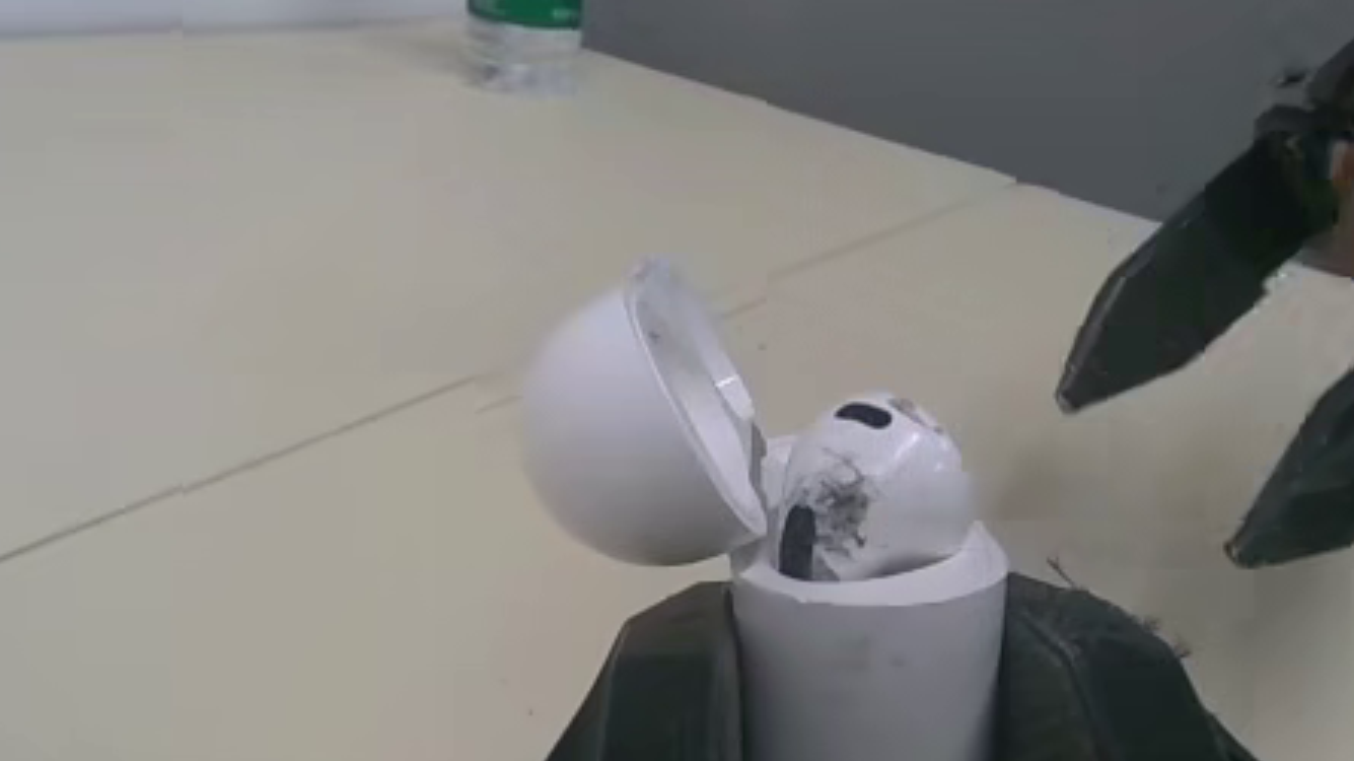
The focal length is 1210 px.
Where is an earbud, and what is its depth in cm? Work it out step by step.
Pixel: (877, 503)
Edge pixels: (779, 501), (962, 471)
Size in pixels = √((962 - 779)² + (501 - 471)²) = 185 px
Physical size ≈ 1.3 cm
Distance from the camera = focal length · physical size / size in pixels = 1210 · 1.3 / 185 = 8.5 cm
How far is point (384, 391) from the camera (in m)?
0.326
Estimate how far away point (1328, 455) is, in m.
0.175
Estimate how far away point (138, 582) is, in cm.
23.9
